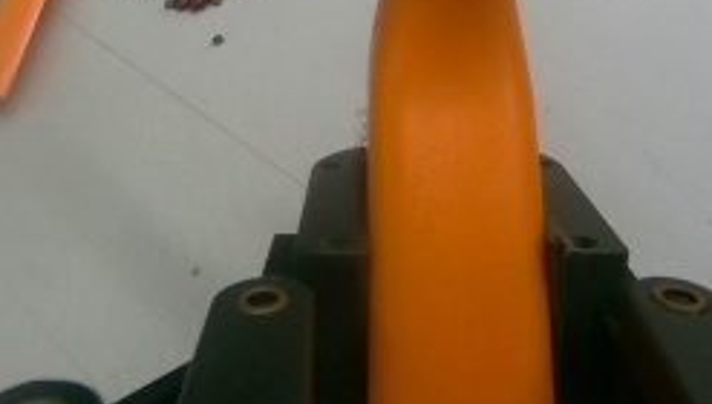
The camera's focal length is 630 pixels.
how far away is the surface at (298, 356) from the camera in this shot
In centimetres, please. 6.4 cm
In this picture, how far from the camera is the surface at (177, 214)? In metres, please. 0.225 m
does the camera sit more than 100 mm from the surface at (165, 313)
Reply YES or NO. YES
